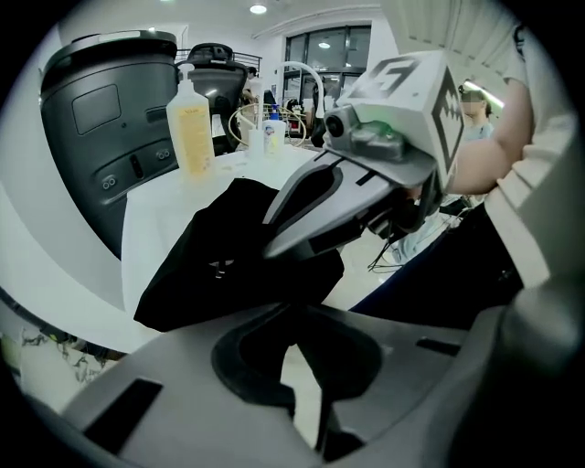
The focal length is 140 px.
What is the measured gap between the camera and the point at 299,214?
11.3 cm

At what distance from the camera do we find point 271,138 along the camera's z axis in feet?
1.496

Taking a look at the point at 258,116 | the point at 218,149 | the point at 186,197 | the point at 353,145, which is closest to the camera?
the point at 353,145

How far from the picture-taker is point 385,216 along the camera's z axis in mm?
121

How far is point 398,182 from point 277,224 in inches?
3.97

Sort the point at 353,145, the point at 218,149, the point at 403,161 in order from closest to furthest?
the point at 403,161, the point at 353,145, the point at 218,149

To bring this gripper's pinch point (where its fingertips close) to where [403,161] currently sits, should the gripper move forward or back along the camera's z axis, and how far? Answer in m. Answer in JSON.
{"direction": "back", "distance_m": 0.032}

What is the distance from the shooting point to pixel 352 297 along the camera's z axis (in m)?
0.960

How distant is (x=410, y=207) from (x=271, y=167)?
0.474 meters

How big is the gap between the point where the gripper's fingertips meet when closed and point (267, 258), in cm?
4.5

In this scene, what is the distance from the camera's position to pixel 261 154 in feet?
1.572

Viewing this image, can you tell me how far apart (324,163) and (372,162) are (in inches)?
1.84

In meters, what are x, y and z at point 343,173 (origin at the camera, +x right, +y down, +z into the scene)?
(0.044, -0.052, 0.108)

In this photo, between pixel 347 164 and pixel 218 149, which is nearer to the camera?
pixel 347 164

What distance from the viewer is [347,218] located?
0.096 meters

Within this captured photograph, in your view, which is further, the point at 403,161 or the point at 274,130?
the point at 274,130

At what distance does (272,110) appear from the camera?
400 millimetres

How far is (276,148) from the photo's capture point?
49.1 cm

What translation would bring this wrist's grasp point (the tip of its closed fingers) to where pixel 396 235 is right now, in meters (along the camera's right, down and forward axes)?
(0.109, -0.052, 0.024)

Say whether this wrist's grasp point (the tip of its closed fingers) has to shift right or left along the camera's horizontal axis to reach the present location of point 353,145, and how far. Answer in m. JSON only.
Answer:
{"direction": "right", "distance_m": 0.046}

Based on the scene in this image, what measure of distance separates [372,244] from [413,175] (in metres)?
1.476

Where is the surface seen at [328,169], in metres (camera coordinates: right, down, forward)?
(0.034, -0.061, 0.120)

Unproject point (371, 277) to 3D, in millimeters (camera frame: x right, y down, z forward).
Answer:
(701, 384, 1092)

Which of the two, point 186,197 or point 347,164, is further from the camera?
point 186,197

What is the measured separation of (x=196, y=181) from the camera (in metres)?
0.334

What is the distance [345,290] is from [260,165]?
1.020 m
